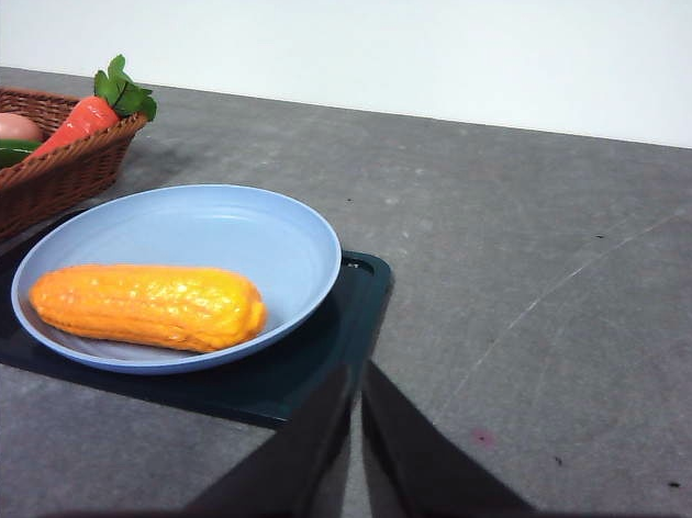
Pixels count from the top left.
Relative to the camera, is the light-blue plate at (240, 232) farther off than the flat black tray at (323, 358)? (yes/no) yes
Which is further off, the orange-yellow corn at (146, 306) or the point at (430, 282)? Looks like the point at (430, 282).
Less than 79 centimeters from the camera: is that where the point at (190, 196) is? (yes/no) yes
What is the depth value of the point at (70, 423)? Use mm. Estimated at 252 millimeters.
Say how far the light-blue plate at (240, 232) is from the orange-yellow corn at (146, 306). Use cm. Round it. About 14 centimeters apart.
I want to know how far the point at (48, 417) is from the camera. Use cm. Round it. Depth: 25 centimeters.
